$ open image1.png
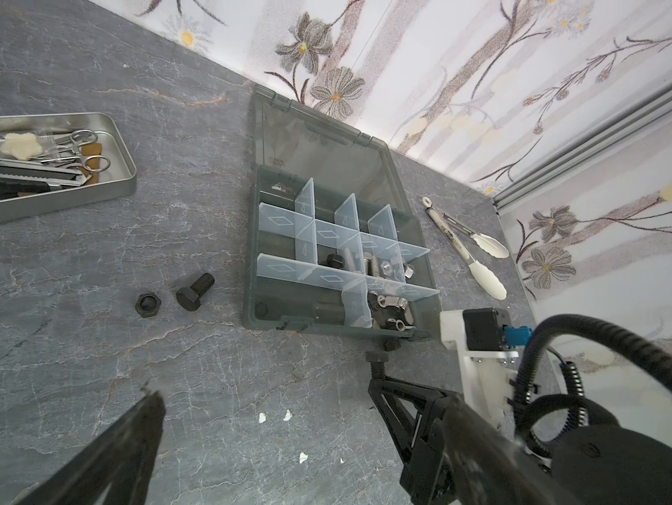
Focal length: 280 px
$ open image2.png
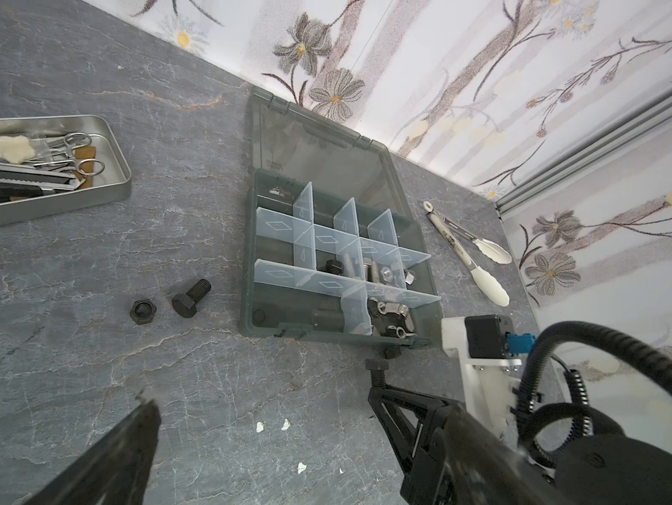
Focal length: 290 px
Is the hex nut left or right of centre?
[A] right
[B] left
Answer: [B] left
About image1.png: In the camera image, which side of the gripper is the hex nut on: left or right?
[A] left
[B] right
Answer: [A] left
